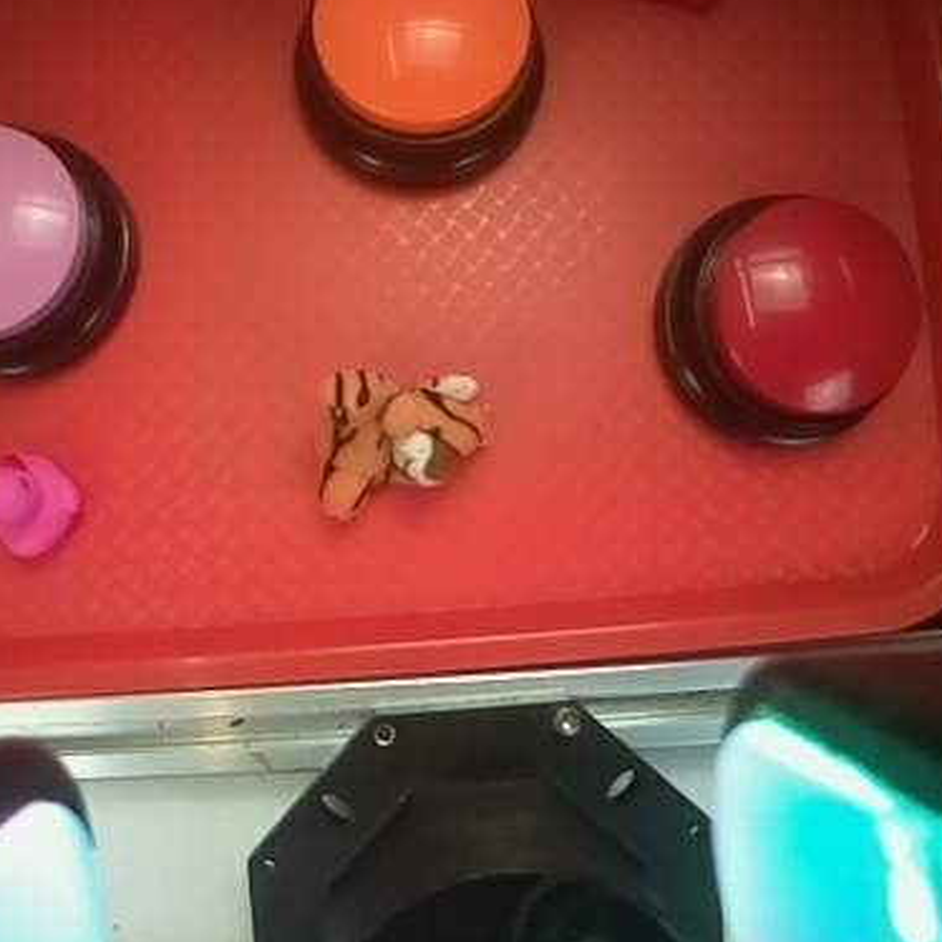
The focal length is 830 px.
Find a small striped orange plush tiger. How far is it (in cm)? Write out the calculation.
Position in the image: (386, 431)
Edge pixels: (318, 445), (482, 445)
Size in pixels = 482 − 318 = 164 px
Real size ≈ 5.1 cm
Depth = focal length × real size ÷ size in pixels = 830 × 5.1 ÷ 164 = 25.8 cm
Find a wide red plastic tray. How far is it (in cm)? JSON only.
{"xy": [117, 16], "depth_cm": 28.8}
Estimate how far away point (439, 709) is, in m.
0.272
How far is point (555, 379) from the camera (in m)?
0.288
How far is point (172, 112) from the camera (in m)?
0.288
